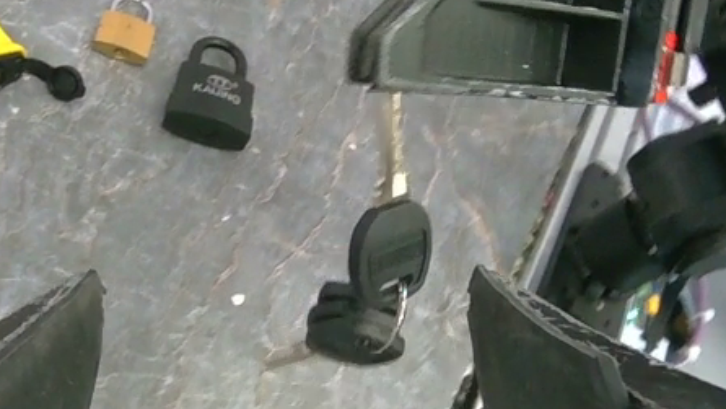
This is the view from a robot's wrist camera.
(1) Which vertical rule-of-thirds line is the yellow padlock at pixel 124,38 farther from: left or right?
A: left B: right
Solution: B
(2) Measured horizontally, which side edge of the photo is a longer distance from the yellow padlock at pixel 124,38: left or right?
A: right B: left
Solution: A
